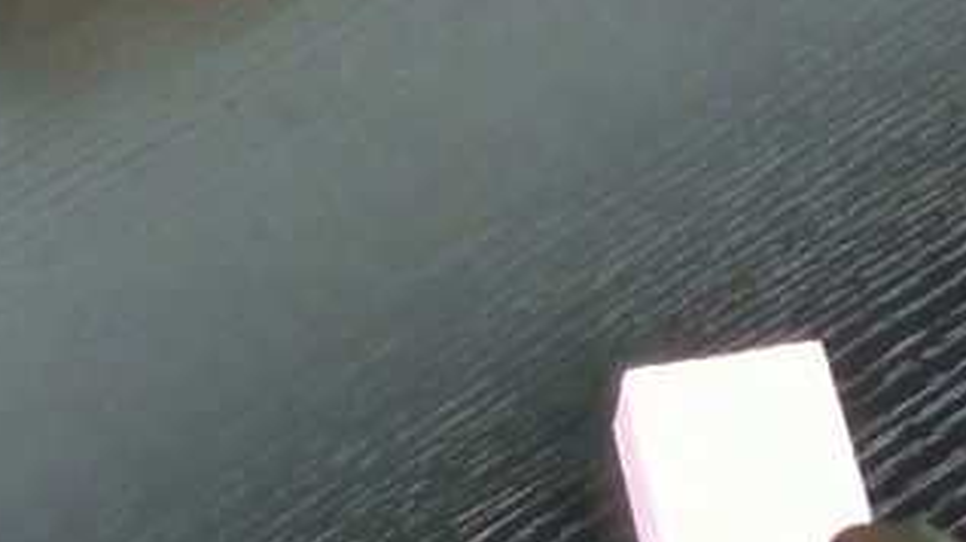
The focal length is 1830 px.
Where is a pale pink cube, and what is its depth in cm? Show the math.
Position in the image: (738, 470)
Endpoints: (622, 488), (854, 452)
Apparent span = √((854 - 622)² + (488 - 452)²) = 235 px
Actual span ≈ 4.4 cm
Depth = focal length × actual span / apparent span = 1830 × 4.4 / 235 = 34.3 cm
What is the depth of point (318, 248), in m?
0.394
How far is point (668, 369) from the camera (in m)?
0.344
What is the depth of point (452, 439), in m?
0.372
